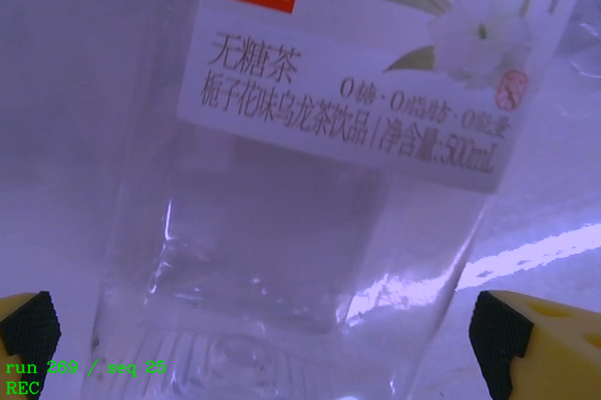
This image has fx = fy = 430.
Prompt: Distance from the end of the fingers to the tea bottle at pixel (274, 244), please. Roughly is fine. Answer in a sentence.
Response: The distance from the fingertips to the tea bottle at pixel (274, 244) is 4 centimeters.

